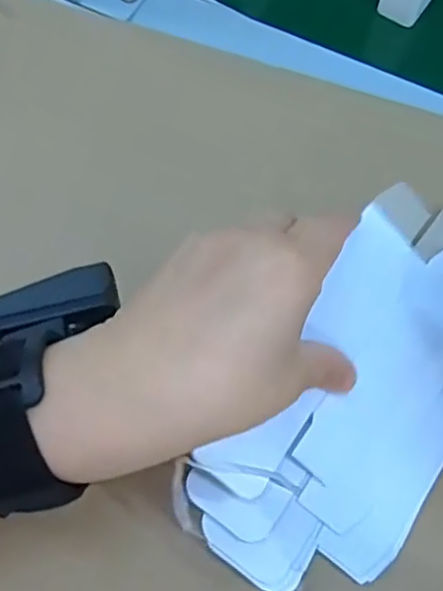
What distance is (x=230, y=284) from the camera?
8.63 inches

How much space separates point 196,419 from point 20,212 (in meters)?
0.225

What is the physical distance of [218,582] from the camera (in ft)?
1.017

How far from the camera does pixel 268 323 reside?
220 mm

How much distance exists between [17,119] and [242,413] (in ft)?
0.838

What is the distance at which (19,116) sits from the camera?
0.390 meters

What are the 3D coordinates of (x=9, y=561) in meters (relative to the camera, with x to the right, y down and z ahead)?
(-0.090, 0.112, 0.291)

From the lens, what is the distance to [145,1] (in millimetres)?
392

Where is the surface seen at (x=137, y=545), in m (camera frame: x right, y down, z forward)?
(-0.038, 0.113, 0.307)

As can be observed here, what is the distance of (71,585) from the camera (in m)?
0.296

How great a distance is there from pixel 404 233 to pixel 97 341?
151 millimetres

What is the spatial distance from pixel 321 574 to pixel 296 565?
4.5 cm

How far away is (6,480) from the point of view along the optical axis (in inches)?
8.34

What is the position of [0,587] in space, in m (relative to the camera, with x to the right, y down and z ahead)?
(-0.092, 0.122, 0.288)

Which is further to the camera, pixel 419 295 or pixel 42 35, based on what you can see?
pixel 42 35

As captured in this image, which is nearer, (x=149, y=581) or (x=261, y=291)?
(x=261, y=291)

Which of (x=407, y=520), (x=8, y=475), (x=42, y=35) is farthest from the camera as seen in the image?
(x=42, y=35)

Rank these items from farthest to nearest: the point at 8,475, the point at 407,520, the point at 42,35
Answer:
the point at 42,35, the point at 407,520, the point at 8,475

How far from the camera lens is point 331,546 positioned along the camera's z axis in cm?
28.4

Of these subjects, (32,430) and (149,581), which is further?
(149,581)

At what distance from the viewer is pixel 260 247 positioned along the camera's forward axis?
22.3 centimetres

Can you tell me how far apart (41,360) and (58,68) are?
236 millimetres
